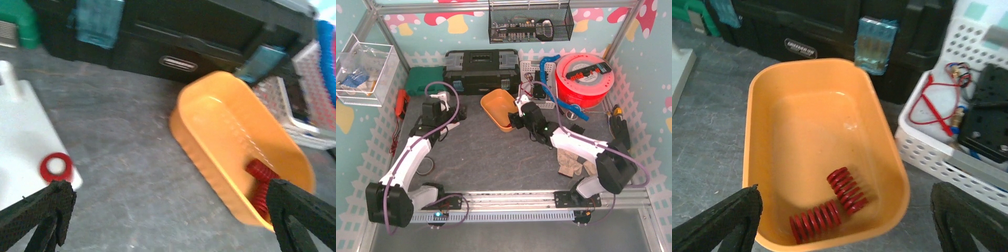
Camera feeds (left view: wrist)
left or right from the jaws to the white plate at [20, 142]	left
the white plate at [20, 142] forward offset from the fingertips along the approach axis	5.5 inches
